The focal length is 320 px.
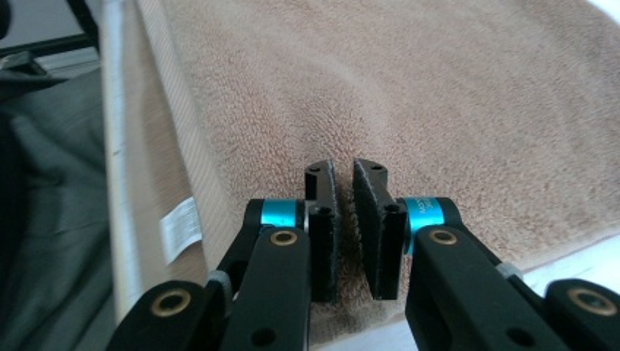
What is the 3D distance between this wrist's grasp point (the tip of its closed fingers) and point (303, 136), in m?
0.067

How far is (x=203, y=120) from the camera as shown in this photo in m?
0.178

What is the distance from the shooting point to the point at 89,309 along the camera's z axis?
24.1cm

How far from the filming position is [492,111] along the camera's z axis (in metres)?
0.198

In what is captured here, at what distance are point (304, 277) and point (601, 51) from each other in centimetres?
28.6

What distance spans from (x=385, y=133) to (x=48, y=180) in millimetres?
302

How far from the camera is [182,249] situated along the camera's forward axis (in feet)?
0.589

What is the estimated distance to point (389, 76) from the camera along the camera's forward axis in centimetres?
21.3

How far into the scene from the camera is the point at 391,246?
0.083 metres

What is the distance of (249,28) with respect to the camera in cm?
22.7

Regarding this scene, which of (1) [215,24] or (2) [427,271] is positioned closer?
(2) [427,271]

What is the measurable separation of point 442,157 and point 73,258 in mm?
287

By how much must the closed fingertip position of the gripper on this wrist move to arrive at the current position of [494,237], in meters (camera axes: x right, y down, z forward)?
(0.074, 0.021, 0.029)

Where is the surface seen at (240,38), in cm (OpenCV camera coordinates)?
(-4.7, -9.3, 21.7)

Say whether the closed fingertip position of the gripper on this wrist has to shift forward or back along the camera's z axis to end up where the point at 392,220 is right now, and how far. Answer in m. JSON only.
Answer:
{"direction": "back", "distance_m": 0.031}

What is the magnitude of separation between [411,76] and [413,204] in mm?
152

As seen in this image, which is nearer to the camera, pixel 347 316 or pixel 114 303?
pixel 347 316

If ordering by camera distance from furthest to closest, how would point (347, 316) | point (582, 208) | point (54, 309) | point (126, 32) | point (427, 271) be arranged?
point (126, 32)
point (54, 309)
point (582, 208)
point (347, 316)
point (427, 271)

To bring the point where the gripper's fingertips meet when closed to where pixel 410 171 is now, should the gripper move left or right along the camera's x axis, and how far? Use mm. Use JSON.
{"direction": "right", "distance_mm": 44}

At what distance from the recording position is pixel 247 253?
75 mm

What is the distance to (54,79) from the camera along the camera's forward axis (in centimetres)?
34.7

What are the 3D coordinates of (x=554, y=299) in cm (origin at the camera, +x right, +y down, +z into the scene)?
(4.3, 2.2, 5.5)

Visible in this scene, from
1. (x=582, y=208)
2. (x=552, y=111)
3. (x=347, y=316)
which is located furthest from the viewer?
(x=552, y=111)

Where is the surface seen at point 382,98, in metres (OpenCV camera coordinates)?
(0.046, -0.048, 0.199)

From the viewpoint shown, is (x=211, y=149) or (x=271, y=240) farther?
(x=211, y=149)

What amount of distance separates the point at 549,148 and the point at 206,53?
0.217 m

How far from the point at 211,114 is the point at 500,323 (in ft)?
0.545
